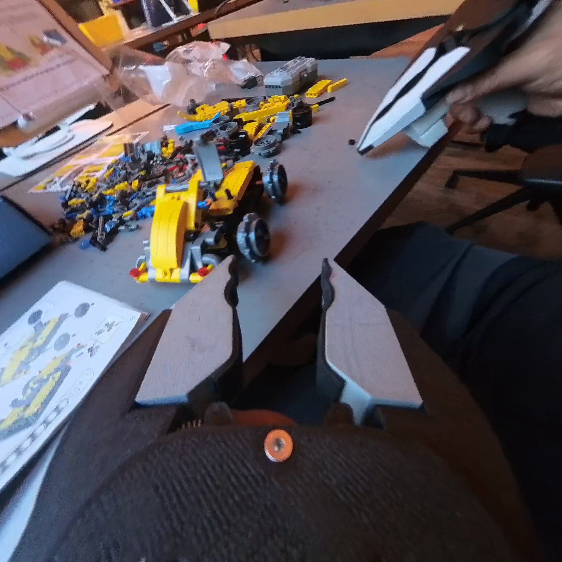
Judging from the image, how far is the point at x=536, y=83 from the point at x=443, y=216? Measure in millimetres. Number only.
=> 1050
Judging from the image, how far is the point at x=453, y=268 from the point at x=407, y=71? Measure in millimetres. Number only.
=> 208
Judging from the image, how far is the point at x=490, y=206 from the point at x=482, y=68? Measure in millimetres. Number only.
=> 972
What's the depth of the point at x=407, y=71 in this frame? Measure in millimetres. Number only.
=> 236
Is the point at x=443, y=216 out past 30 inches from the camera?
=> yes
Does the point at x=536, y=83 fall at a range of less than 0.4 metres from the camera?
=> yes
